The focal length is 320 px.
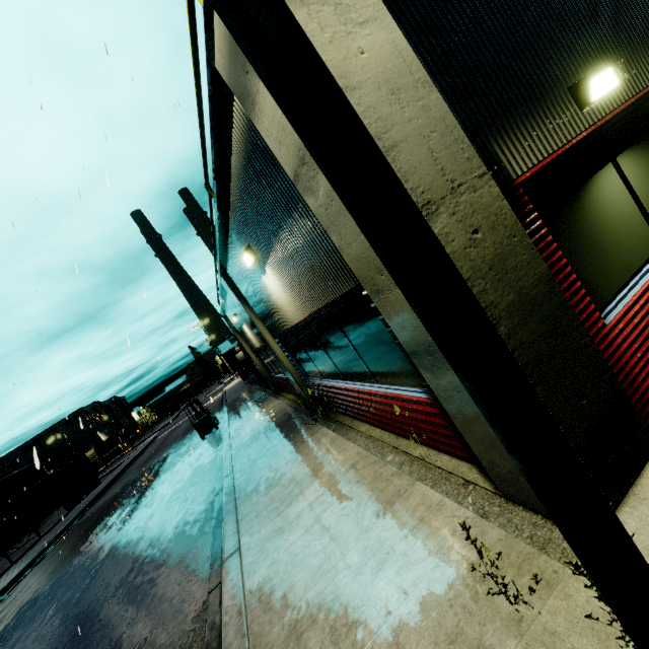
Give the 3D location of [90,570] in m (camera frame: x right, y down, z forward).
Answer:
(-7.23, 7.60, 10.03)

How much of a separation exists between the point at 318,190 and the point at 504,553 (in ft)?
11.1

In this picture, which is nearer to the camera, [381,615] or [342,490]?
[381,615]

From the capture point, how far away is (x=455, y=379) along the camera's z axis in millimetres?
2760

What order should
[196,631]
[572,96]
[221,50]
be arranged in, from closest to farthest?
[221,50] → [572,96] → [196,631]

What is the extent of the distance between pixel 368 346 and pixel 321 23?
3.52 metres

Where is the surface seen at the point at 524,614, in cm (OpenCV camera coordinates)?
(137, 198, 222)

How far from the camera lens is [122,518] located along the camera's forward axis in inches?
543

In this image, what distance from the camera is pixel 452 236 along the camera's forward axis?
7.64 feet

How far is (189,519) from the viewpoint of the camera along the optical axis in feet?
28.6

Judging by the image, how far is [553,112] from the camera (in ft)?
10.3

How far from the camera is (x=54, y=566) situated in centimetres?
1361

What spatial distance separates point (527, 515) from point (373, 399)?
2.78 m

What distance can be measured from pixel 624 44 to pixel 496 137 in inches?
98.5

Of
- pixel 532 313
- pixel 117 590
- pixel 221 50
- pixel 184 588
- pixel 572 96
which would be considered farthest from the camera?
pixel 117 590

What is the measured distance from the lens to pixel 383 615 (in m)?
2.82

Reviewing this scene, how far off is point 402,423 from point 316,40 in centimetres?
469

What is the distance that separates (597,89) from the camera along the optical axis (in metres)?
3.13

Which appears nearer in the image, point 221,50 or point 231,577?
point 221,50

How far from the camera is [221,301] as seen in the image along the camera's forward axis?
13367 mm

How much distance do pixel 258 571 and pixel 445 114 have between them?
566 centimetres

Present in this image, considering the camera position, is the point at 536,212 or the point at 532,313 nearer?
the point at 532,313

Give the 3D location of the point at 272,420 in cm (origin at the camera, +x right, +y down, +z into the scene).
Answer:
(-190, 349, 1183)
